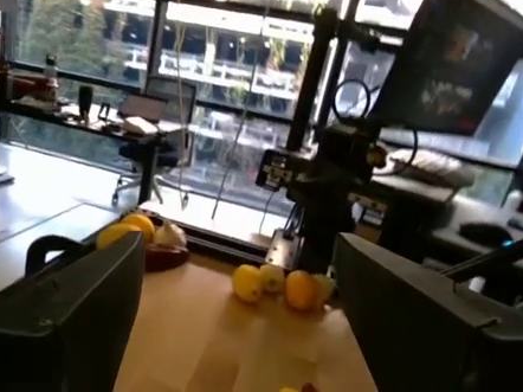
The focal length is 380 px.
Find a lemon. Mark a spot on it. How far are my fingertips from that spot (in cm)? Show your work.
Where the fingertips would meet: pixel (242, 249), depth ~ 11.0 cm
Lemon: pixel (246, 275), depth ~ 58.7 cm
Forward = object depth - fingertip depth = 58.7 - 11.0 = 47.7 cm
Right of the fingertips ~ 5.1 cm
Down from the fingertips ~ 12.3 cm
Straight-line distance = sqrt(forward**2 + right**2 + down**2) = sqrt(47.7**2 + 5.1**2 + 12.3**2) = 49.5 cm
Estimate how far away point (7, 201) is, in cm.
272.9
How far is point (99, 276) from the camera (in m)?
0.076
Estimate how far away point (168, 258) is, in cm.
63.8
